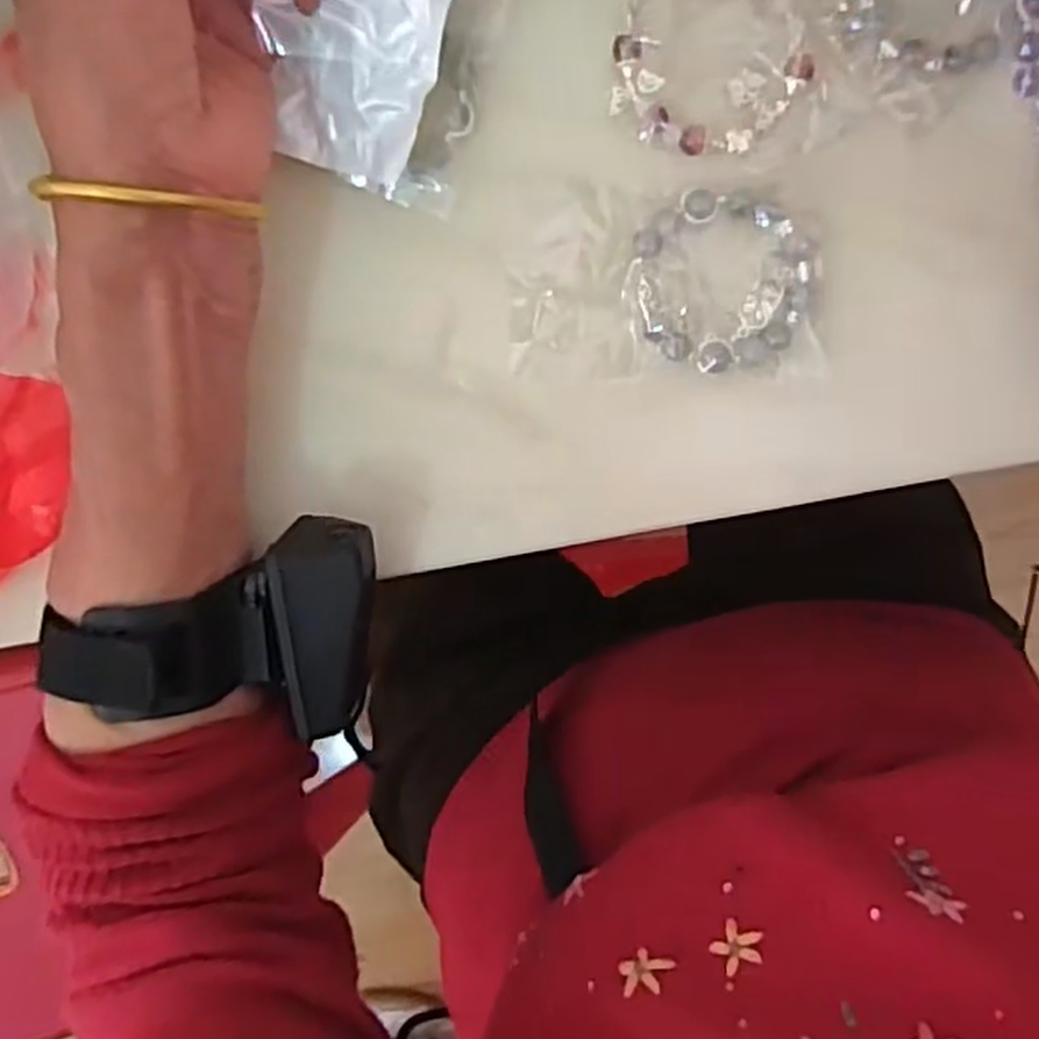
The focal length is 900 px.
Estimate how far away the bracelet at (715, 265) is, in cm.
29.9
